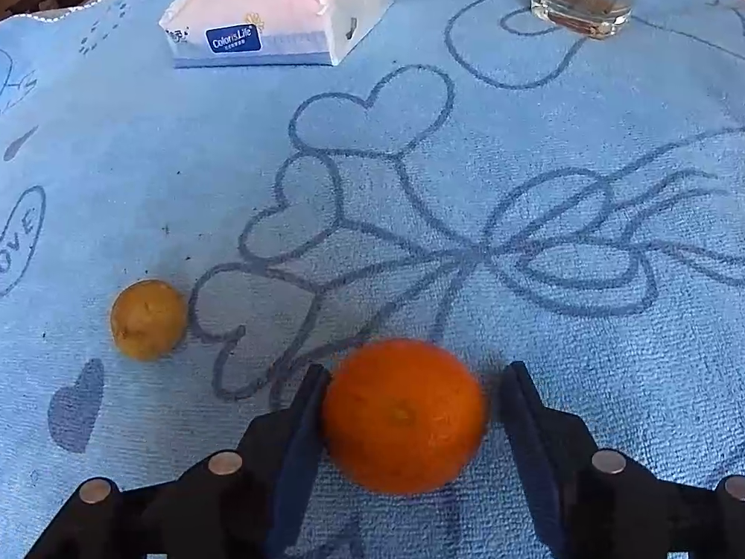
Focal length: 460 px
Q: Tell me how wide the orange is. In mm, please. Answer in JSON.
A: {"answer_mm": 39}
Q: Could you work out the distance between the orange at (402, 414) and the blue tablecloth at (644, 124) in mm? Answer in JSON.
A: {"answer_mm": 163}
Q: Which would the camera see as farther away: the blue tablecloth or the orange? Answer in JSON.
A: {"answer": "blue tablecloth"}
